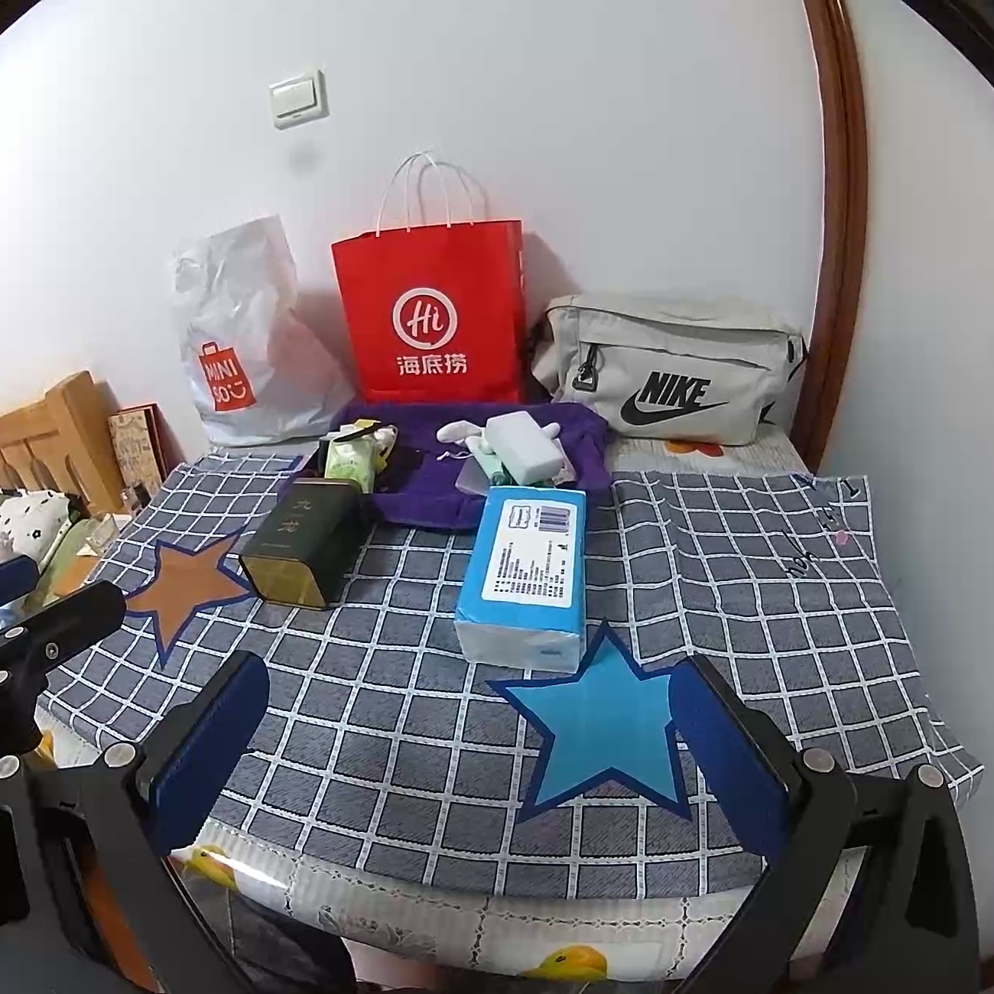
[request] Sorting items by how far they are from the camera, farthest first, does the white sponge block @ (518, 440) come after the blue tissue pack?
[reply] No.
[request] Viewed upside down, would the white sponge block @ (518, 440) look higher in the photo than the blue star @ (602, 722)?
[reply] No.
